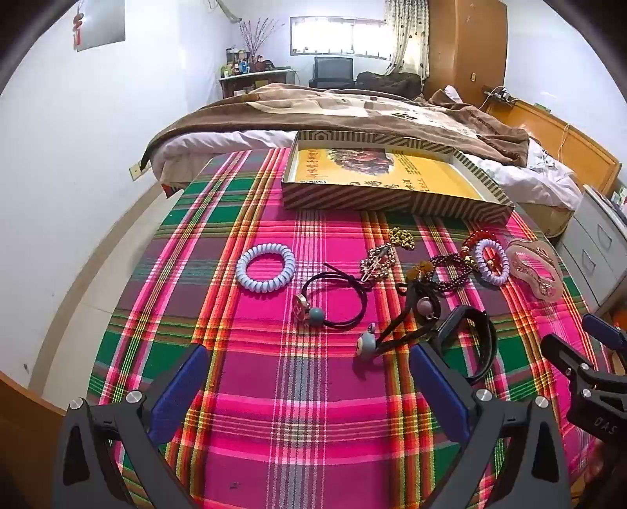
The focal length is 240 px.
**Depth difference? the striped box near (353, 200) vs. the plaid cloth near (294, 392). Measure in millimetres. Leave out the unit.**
119

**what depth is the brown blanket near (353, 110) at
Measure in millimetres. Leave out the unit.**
906

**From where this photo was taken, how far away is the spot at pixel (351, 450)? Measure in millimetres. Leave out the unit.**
115

